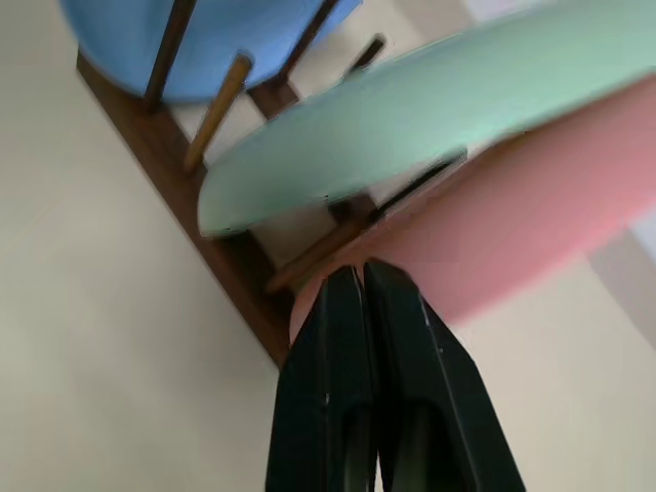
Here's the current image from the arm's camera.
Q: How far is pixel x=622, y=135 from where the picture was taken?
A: Around 8.5 centimetres.
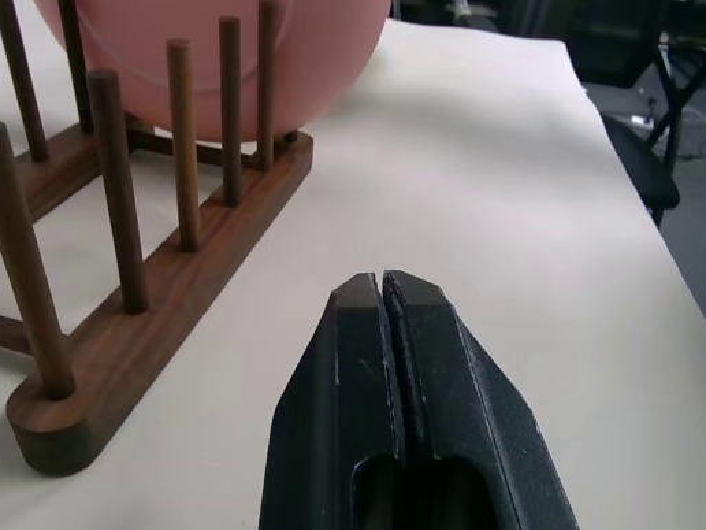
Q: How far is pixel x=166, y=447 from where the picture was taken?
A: Around 15.6 centimetres.
